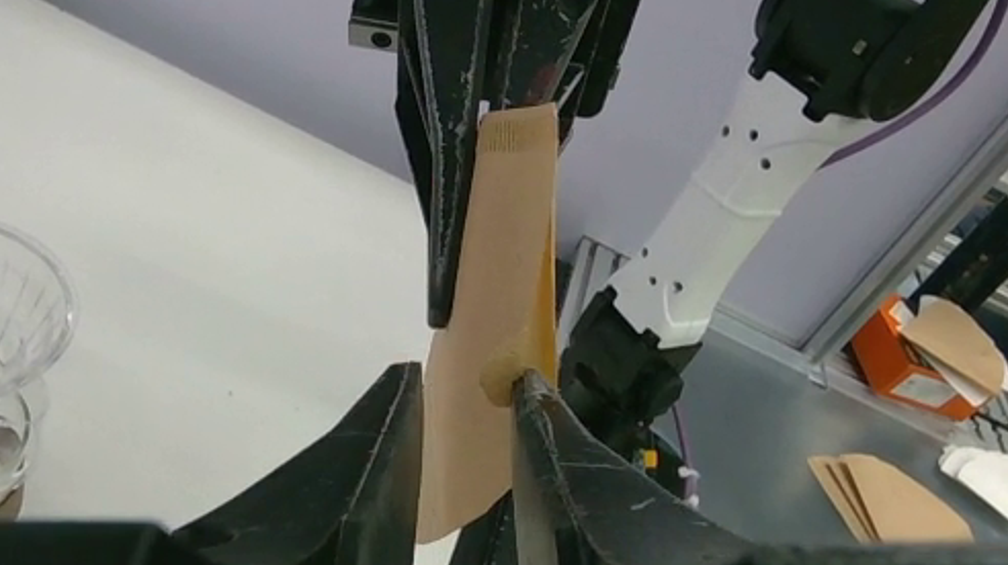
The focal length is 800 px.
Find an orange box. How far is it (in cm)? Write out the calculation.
Position in the image: (894, 371)
Edges: (868, 320), (935, 413)
Apparent span = √((935 - 868)² + (413 - 320)²) = 115 px
Physical span ≈ 12.8 cm
Depth = focal length × physical span / apparent span = 800 × 12.8 / 115 = 89.0 cm
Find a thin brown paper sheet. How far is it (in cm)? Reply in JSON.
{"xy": [498, 324], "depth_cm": 17.1}
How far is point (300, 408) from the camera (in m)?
0.604
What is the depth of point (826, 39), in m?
0.445
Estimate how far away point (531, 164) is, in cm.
17.8
